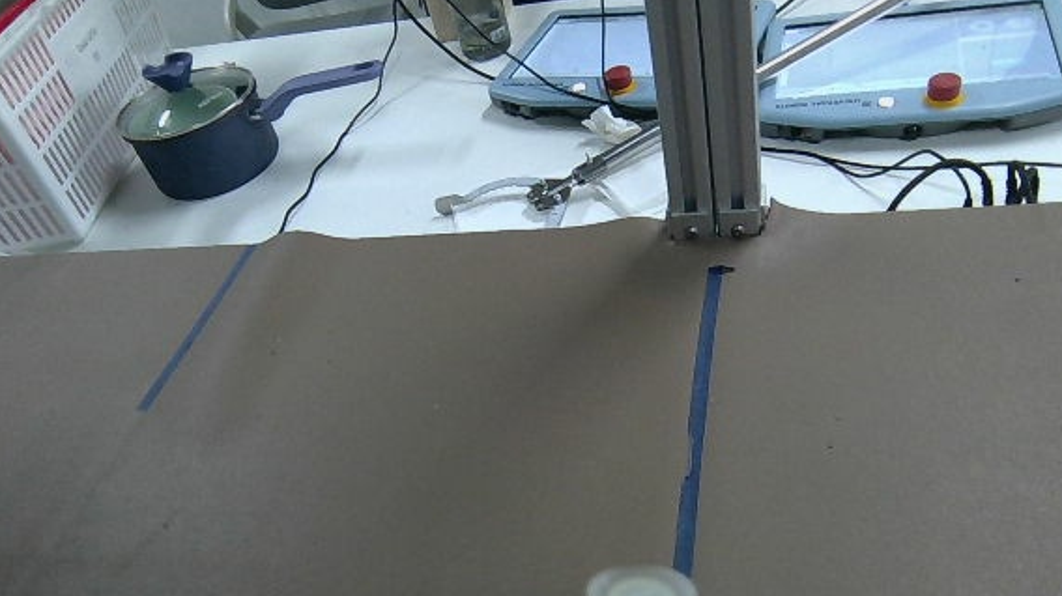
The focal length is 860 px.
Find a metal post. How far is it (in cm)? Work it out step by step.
Position in the image: (700, 92)
Edge pixels: (657, 98), (757, 91)
Size in the image = sqrt((757 - 657)**2 + (98 - 91)**2) = 100 px
True size ~ 6.2 cm
Distance = focal length * true size / size in the image = 860 * 6.2 / 100 = 53.3 cm
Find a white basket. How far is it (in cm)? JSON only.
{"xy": [27, 103], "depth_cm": 92.6}
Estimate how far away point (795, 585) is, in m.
0.422
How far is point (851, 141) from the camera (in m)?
0.838
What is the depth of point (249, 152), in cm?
102.2
